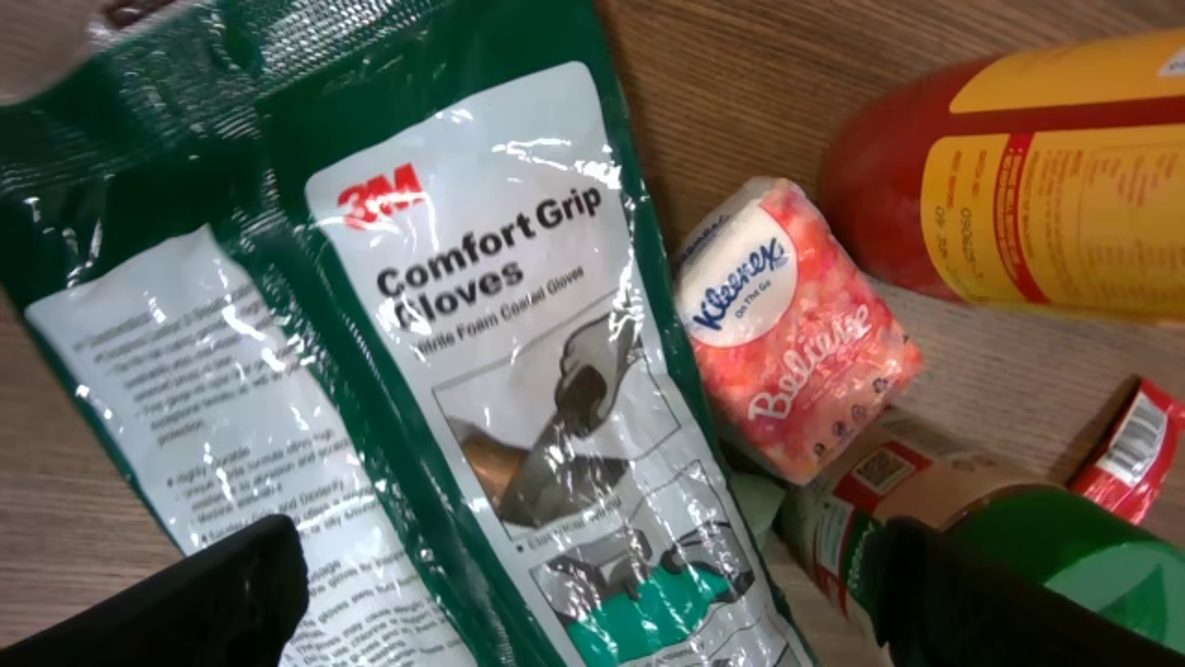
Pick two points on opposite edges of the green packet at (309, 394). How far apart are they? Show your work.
Actual span ≈ 13.4 cm
Endpoints: (116, 459), (667, 274)
Span in pixels = √((667 - 116)² + (459 - 274)²) = 581 px
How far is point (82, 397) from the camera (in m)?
0.13
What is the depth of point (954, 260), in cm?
13.8
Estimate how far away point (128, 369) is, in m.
0.13
